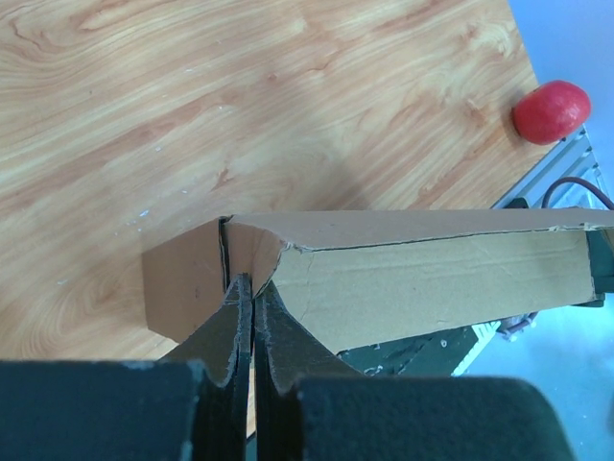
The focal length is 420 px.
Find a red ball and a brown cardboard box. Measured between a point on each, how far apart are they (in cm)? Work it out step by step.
Red ball: pixel (553, 109), depth ~ 50.6 cm
Brown cardboard box: pixel (386, 276), depth ~ 19.8 cm
Gap across the image ~ 35.0 cm
Depth gap = 50.6 - 19.8 = 30.8 cm
Distance = sqrt(gap across the image**2 + depth gap**2) = sqrt(35.0**2 + 30.8**2) = 46.6 cm
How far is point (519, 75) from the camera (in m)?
0.570
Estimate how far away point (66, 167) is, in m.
0.306
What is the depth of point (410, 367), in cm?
44.3
